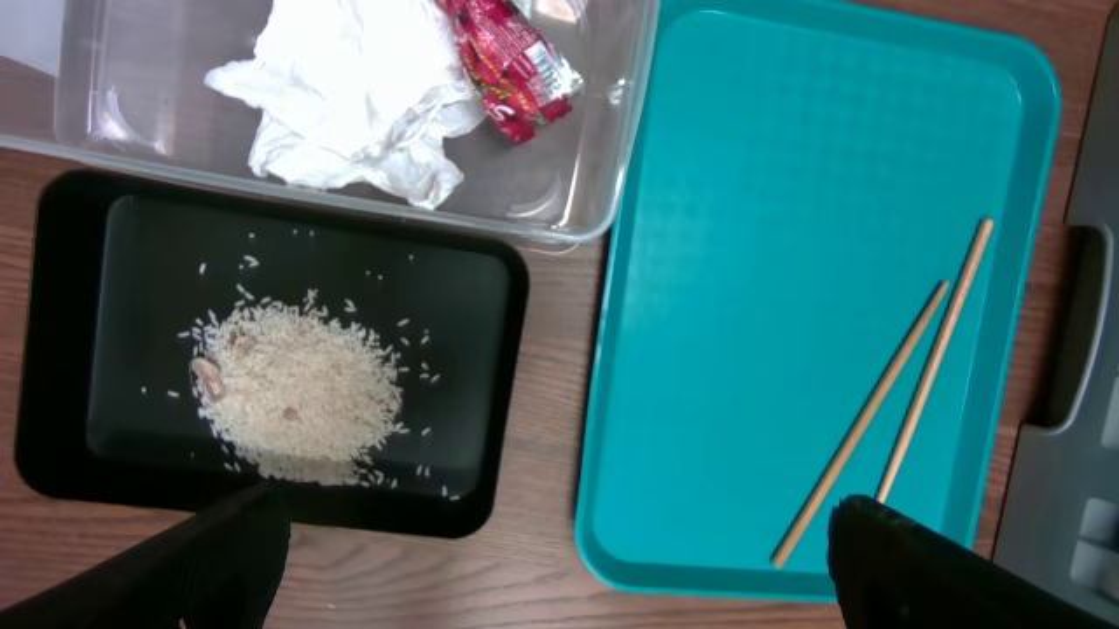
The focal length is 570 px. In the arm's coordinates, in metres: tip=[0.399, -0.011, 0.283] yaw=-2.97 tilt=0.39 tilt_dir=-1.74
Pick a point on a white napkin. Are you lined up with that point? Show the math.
White napkin: at (355, 81)
Where the gripper would land: (502, 330)
Error right in the picture: about -0.086 m
Error up in the picture: about 0.150 m
Picture right, in the arm's axes = (cos(yaw), sin(yaw)) = (cos(-2.97), sin(-2.97)) = (-0.985, -0.171)
Picture up, in the arm's axes = (-sin(yaw), cos(yaw)) = (0.171, -0.985)
Move = error right * picture right + error up * picture up = -0.086 * (-0.985, -0.171) + 0.150 * (0.171, -0.985) = (0.110, -0.133) m
Target = tip + move = (0.399, -0.011) + (0.110, -0.133) = (0.509, -0.144) m
Distance to move = sqrt(0.110^2 + (-0.133)^2) = 0.173 m
Lined up (within 0.02 m)? 0.173 >= 0.02, so no
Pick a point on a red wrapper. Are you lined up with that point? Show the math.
Red wrapper: at (527, 79)
Where the gripper would land: (502, 330)
Error right in the picture: about 0.014 m
Error up in the picture: about 0.155 m
Picture right, in the arm's axes = (cos(yaw), sin(yaw)) = (cos(-2.97), sin(-2.97)) = (-0.985, -0.171)
Picture up, in the arm's axes = (-sin(yaw), cos(yaw)) = (0.171, -0.985)
Move = error right * picture right + error up * picture up = 0.014 * (-0.985, -0.171) + 0.155 * (0.171, -0.985) = (0.013, -0.155) m
Target = tip + move = (0.399, -0.011) + (0.013, -0.155) = (0.412, -0.166) m
Distance to move = sqrt(0.013^2 + (-0.155)^2) = 0.156 m
Lined up (within 0.02 m)? 0.156 >= 0.02, so no
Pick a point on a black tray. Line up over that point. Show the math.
Black tray: at (118, 444)
Where the gripper would land: (502, 330)
Error right in the picture: about -0.245 m
Error up in the picture: about -0.073 m
Picture right, in the arm's axes = (cos(yaw), sin(yaw)) = (cos(-2.97), sin(-2.97)) = (-0.985, -0.171)
Picture up, in the arm's axes = (-sin(yaw), cos(yaw)) = (0.171, -0.985)
Move = error right * picture right + error up * picture up = -0.245 * (-0.985, -0.171) + (-0.073) * (0.171, -0.985) = (0.229, 0.114) m
Target = tip + move = (0.399, -0.011) + (0.229, 0.114) = (0.628, 0.103) m
Distance to move = sqrt(0.229^2 + 0.114^2) = 0.256 m
Lined up before the move (within 0.02 m)? 0.256 >= 0.02, so no
